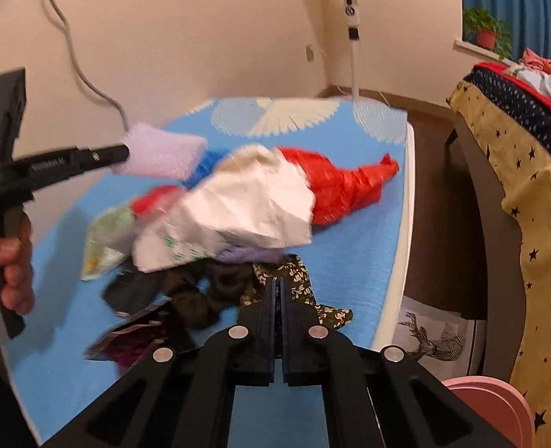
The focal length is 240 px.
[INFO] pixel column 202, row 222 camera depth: 15.3 centimeters.
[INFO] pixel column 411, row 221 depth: 20.9 centimeters.
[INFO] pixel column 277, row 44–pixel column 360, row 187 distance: 82.0 centimeters.
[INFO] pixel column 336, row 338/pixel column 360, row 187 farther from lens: Pixel column 360, row 187.
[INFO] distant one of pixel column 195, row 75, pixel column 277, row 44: Pixel column 277, row 44.
